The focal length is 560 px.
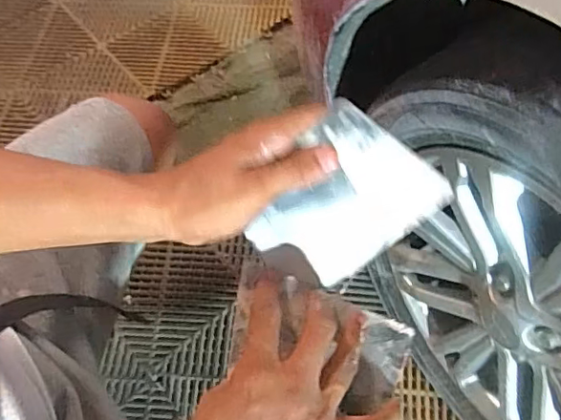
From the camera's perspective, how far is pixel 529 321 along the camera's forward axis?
53.0 cm

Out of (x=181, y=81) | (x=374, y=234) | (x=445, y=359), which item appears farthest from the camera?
(x=181, y=81)

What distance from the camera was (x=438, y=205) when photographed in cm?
39.2

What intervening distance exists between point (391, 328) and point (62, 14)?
3.825ft

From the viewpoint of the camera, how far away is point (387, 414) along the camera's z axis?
36.7 centimetres

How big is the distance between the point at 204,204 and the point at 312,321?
10.4cm

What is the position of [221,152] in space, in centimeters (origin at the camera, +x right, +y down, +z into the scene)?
(-3.9, -3.9, 38.1)

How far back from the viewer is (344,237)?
408 millimetres

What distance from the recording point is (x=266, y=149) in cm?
38.3

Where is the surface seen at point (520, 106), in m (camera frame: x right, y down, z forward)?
(0.178, -0.077, 0.404)

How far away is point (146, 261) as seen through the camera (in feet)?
3.026

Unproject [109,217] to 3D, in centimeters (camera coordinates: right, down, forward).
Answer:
(-11.4, 0.5, 38.4)

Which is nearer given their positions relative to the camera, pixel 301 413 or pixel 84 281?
pixel 301 413

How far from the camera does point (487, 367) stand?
0.691 m

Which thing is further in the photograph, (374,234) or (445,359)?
(445,359)

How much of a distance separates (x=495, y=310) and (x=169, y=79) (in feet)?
2.812

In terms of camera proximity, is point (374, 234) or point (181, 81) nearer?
point (374, 234)

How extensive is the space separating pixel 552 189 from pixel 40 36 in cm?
118.8

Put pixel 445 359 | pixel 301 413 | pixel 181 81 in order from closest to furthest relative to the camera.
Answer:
1. pixel 301 413
2. pixel 445 359
3. pixel 181 81

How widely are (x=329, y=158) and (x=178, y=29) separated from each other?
0.959 m

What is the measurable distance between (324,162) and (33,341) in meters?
0.325

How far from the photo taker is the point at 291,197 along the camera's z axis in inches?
15.83

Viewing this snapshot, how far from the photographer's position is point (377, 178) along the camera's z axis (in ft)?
1.308
